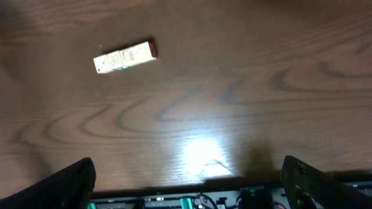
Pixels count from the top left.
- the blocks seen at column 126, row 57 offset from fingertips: Left by 11.1 cm, then up by 0.3 cm, then forward by 28.4 cm
